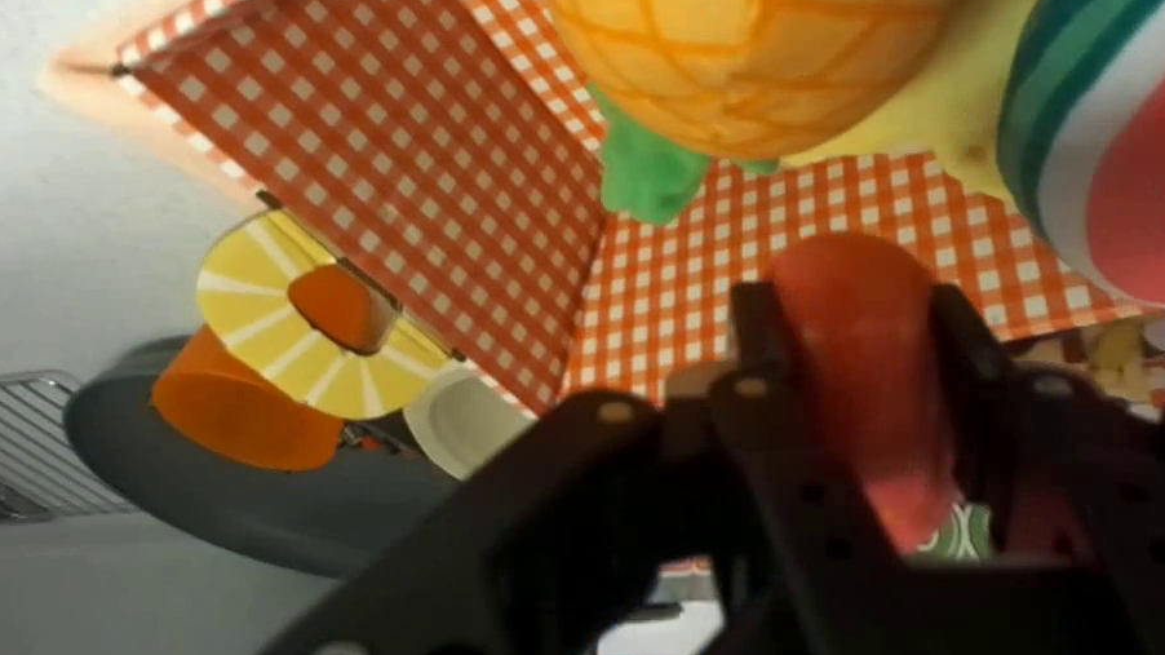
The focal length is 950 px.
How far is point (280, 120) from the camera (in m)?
0.27
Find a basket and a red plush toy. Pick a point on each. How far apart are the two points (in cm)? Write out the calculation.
Basket: at (373, 136), depth: about 28.8 cm
Red plush toy: at (859, 315), depth: about 15.3 cm
Difference in the image plane: about 12.7 cm
Depth difference = 28.8 - 15.3 = 13.5 cm
Straight-line distance = sqrt(difference in the image plane^2 + depth difference^2) = sqrt(12.7^2 + 13.5^2) = 18.5 cm
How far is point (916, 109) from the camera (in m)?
0.23
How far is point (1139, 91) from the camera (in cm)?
15.7
